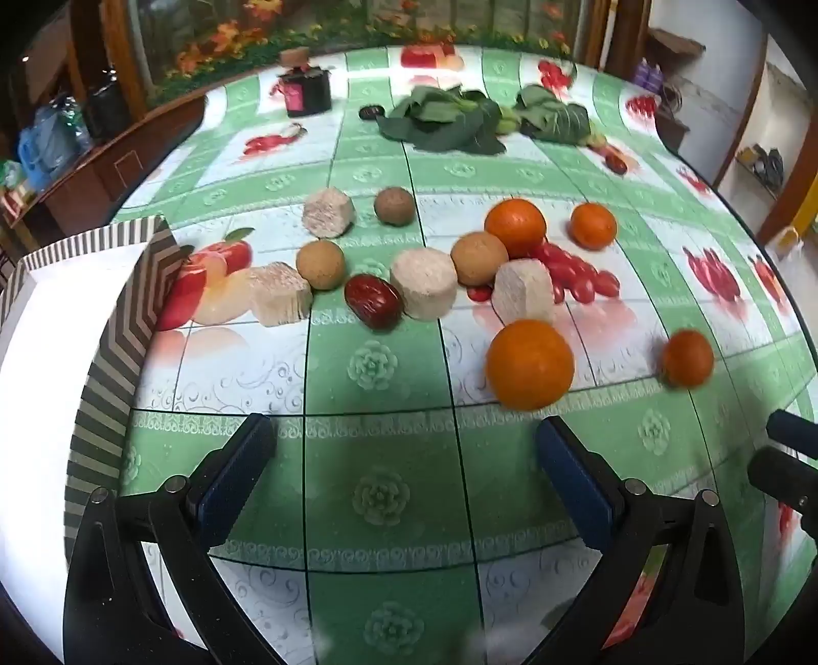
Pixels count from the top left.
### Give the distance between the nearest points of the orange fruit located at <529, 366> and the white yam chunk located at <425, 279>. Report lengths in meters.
Roughly 0.031 meters.

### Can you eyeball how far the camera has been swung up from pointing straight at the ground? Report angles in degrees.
Roughly 32 degrees.

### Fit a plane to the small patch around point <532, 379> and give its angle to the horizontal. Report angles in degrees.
Roughly 46 degrees.

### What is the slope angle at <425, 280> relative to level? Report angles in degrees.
Roughly 11 degrees.

